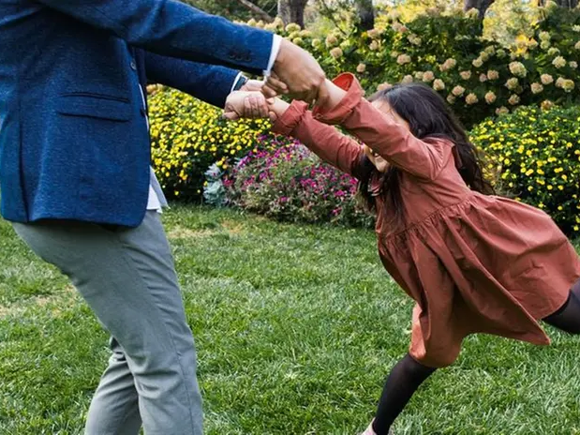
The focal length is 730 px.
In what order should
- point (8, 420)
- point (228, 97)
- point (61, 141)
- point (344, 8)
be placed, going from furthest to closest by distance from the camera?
point (344, 8) > point (8, 420) > point (228, 97) > point (61, 141)

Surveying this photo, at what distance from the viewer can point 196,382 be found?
6.08 feet

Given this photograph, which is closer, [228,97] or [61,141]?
[61,141]

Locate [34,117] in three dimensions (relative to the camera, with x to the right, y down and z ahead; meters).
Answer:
(-0.57, -0.22, 1.62)

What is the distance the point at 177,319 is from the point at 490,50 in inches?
279

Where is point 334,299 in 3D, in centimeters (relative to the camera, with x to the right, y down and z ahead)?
(27, 51, 453)

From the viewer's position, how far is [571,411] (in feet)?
9.64

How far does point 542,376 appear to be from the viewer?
10.8ft

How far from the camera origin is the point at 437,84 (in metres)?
8.02

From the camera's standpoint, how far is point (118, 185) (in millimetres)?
1658

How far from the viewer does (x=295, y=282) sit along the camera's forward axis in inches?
199

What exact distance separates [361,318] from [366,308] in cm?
17

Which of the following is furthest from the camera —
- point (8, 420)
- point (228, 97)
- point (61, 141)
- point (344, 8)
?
point (344, 8)

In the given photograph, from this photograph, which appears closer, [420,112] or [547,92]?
[420,112]

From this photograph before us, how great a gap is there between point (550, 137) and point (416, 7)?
840 centimetres

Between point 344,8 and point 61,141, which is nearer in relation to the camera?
point 61,141

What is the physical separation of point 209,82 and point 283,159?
5725 mm

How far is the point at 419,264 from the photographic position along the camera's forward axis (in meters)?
2.31

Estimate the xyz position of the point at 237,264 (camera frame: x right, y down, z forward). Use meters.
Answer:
(-0.40, 0.36, 5.57)

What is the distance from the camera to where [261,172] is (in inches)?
319

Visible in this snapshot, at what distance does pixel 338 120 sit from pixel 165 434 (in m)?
0.91

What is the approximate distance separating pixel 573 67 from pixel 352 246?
3392 millimetres

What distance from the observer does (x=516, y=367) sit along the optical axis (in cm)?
339
